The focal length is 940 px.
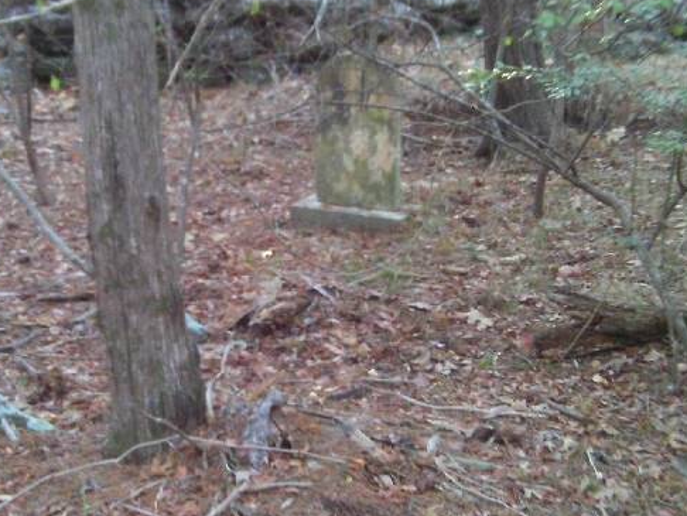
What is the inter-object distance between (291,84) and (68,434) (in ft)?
29.1

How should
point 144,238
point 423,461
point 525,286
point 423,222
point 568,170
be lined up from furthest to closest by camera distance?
point 423,222
point 525,286
point 568,170
point 423,461
point 144,238

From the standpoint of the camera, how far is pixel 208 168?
10.4 m

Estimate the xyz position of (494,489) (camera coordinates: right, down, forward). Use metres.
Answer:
(0.71, 1.09, 4.40)

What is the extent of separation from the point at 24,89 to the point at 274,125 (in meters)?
3.30

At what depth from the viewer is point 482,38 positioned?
10.1 m

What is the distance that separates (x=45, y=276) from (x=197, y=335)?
6.49 ft

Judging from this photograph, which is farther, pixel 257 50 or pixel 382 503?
pixel 257 50

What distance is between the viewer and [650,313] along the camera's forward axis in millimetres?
5742

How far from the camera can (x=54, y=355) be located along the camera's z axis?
5.88 meters

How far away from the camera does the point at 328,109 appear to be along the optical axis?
340 inches

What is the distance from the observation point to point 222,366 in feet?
17.7

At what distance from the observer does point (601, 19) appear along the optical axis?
7.26 m

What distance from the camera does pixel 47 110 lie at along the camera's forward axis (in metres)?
12.3

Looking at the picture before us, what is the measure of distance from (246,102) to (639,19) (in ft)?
22.7

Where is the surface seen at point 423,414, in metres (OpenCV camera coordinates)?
(0.44, 0.86, 5.12)

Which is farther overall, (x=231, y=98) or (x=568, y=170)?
(x=231, y=98)

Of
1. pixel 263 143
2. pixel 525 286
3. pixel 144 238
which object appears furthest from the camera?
pixel 263 143

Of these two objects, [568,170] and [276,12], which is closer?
[568,170]

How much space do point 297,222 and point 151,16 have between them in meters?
5.20

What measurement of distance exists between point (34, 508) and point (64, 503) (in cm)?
12

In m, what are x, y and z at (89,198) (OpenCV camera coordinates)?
(-0.99, -0.23, 3.63)

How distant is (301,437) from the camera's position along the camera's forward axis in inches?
173
